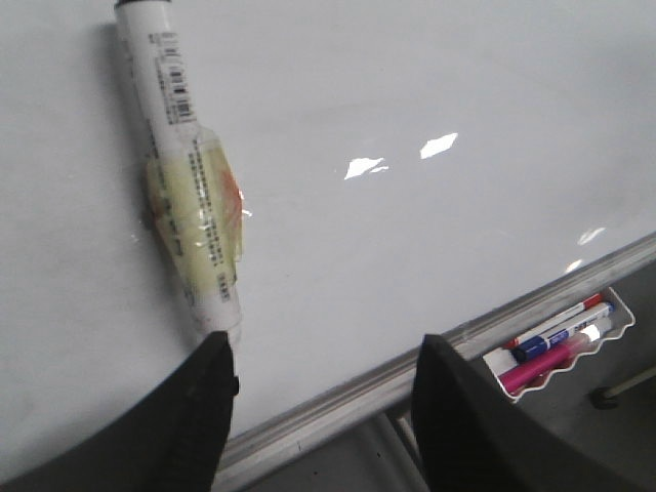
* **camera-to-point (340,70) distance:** 210 millimetres.
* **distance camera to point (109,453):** 66 millimetres.
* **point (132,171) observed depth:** 172 millimetres.
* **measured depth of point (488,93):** 257 millimetres.
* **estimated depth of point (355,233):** 224 millimetres.
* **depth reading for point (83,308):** 169 millimetres.
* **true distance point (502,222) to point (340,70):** 127 millimetres.
